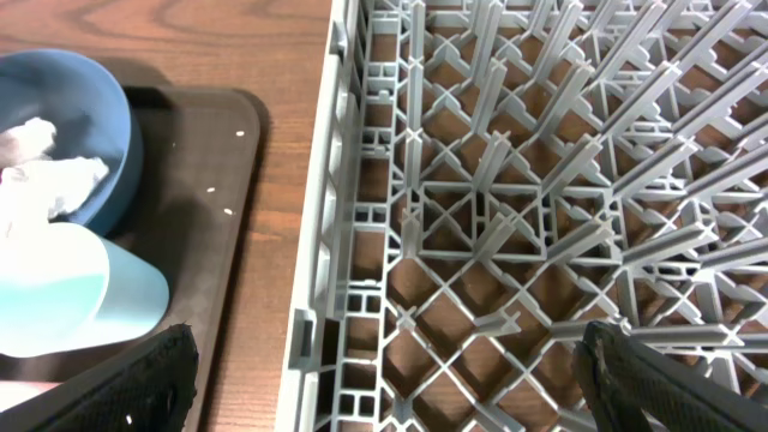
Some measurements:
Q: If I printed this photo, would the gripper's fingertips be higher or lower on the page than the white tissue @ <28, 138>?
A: Lower.
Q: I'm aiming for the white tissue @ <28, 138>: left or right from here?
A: Left.
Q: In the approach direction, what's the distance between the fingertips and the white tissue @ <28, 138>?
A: Approx. 24.0 centimeters.
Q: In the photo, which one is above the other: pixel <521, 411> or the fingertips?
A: The fingertips.
